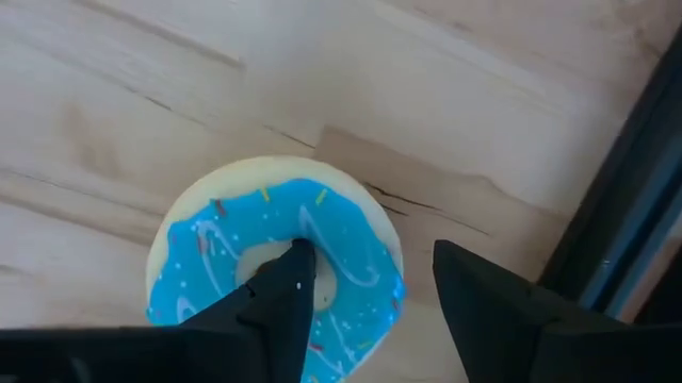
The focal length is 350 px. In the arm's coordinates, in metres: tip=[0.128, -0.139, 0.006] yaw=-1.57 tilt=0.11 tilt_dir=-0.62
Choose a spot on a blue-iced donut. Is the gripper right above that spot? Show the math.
Blue-iced donut: at (356, 253)
Where the gripper would land: (375, 254)
Error right in the image ~ -0.007 m
Error up in the image ~ 0.003 m
Image right, in the arm's axes = (cos(yaw), sin(yaw)) = (cos(-1.57), sin(-1.57)) = (0.001, -1.000)
Image up, in the arm's axes = (-sin(yaw), cos(yaw)) = (1.000, 0.001)
Move = error right * image right + error up * image up = -0.007 * (0.001, -1.000) + 0.003 * (1.000, 0.001) = (0.003, 0.007) m
Target = tip + move = (0.128, -0.139) + (0.003, 0.007) = (0.131, -0.132) m
Distance to move = sqrt(0.003**2 + 0.007**2) = 0.008 m
Lined up (within 0.02 m)? 0.008 < 0.02, so yes
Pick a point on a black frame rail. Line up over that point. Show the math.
Black frame rail: at (629, 213)
Where the gripper would land: (375, 254)
Error right in the image ~ 0.093 m
Error up in the image ~ 0.008 m
Image right, in the arm's axes = (cos(yaw), sin(yaw)) = (cos(-1.57), sin(-1.57)) = (0.001, -1.000)
Image up, in the arm's axes = (-sin(yaw), cos(yaw)) = (1.000, 0.001)
Move = error right * image right + error up * image up = 0.093 * (0.001, -1.000) + 0.008 * (1.000, 0.001) = (0.008, -0.093) m
Target = tip + move = (0.128, -0.139) + (0.008, -0.093) = (0.136, -0.232) m
Distance to move = sqrt(0.008**2 + (-0.093)**2) = 0.093 m
Lined up to begin with (within 0.02 m)? 0.093 >= 0.02, so no
